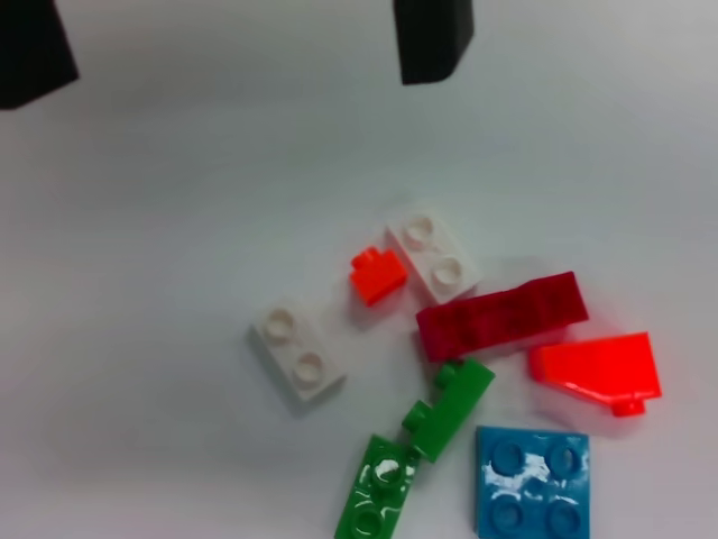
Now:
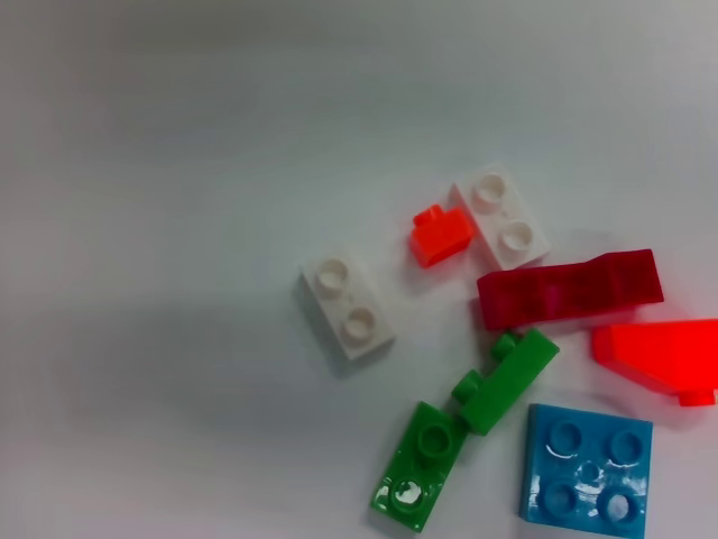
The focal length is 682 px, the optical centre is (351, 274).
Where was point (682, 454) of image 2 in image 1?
[621, 460]
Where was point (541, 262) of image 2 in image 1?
[473, 291]
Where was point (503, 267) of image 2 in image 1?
[438, 300]
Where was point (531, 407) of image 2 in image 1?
[477, 429]
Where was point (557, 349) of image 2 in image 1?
[493, 375]
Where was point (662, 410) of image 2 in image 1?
[599, 421]
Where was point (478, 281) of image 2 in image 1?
[417, 315]
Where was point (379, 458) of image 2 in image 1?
[340, 491]
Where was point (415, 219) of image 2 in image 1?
[353, 262]
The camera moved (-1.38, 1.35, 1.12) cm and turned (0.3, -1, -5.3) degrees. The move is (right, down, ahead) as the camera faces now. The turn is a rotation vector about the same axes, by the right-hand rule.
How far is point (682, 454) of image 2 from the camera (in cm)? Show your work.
In image 1: (621, 460)
Lens distortion: small
Corrected for the turn = (621, 460) rotated by (-0.3, 1, 5.3) degrees = (617, 490)
Shift in x = 617 - 682 = -65 px
Pixels from centre = 617 - 351 = 266 px
Depth = (focal length * move right - pixels from centre * move ahead) / shift = (682 * (-1.38) - 266 * 1.12) / (-65) = (-941.16 - 297.92) / (-65) = -1239.08 / (-65) = 19.1 cm
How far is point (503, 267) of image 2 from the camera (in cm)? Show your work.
In image 1: (438, 300)
Lens distortion: small
Corrected for the turn = (438, 300) rotated by (-0.3, 1, 5.3) degrees = (447, 312)
Shift in x = 447 - 503 = -56 px
Pixels from centre = 447 - 351 = 96 px
Depth = (focal length * move right - pixels from centre * move ahead) / shift = (682 * (-1.38) - 96 * 1.12) / (-56) = (-941.16 - 107.52) / (-56) = -1048.68 / (-56) = 18.7 cm
